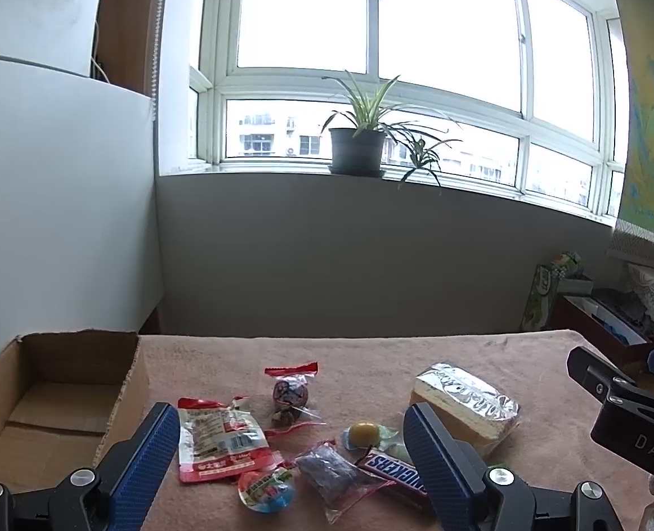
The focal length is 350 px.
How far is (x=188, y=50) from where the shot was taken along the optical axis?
2.886 ft

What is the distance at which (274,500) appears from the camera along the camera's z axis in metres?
0.20

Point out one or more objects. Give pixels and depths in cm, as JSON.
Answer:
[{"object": "wrapped sandwich", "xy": [467, 401], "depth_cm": 28.5}, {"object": "open cardboard box", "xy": [34, 418], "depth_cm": 22.6}, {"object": "red packet", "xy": [217, 441], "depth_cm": 25.3}, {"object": "potted plant", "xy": [358, 148], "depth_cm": 82.1}]

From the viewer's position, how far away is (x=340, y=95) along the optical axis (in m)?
1.46

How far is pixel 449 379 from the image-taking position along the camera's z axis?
31.7 cm

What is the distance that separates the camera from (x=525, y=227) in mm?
935

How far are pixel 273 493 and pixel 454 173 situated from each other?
5.749ft

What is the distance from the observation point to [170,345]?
1.303 feet

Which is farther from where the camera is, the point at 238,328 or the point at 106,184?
the point at 238,328

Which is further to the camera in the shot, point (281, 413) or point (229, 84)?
point (229, 84)

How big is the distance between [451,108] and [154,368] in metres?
1.71

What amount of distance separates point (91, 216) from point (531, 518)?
2.012ft

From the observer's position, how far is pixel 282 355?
405 millimetres

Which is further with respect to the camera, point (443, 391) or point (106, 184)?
point (106, 184)

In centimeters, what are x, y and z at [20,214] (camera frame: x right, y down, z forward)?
(-35.1, -7.7, 28.4)

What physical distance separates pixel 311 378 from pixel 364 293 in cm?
57.2

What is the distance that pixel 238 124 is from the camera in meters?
1.47

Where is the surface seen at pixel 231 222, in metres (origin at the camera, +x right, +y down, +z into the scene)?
(-0.231, -0.109, 0.823)
